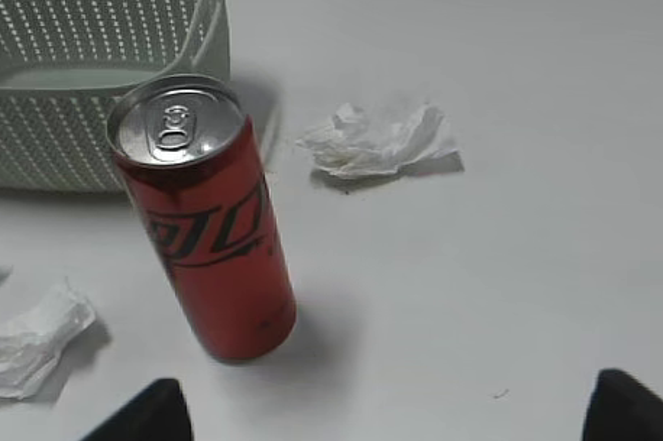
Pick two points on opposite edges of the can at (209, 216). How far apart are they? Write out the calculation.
Actual span ~ 5.3 cm
Edge pixels: (153, 241), (267, 191)
Span in pixels = sqrt((267 - 153)**2 + (241 - 191)**2) = 124 px
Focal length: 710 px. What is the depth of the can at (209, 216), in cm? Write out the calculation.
Distance = focal length * actual span / span in pixels = 710 * 5.3 / 124 = 30.3 cm
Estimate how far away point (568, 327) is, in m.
0.390
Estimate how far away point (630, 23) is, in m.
0.558
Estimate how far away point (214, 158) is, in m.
0.276
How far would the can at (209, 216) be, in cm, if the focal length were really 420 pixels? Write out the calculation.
Distance = focal length * actual span / span in pixels = 420 * 5.3 / 124 = 18.0 cm
